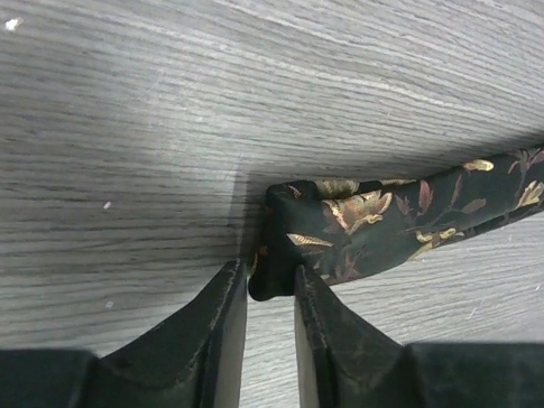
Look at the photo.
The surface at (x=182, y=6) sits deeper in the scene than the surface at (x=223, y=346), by 3.3 cm.
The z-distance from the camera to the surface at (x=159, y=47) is 11.4 cm.
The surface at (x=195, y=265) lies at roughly 14.6 cm from the camera.
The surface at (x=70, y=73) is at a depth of 10.5 cm.
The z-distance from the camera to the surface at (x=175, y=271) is 14.2 cm.
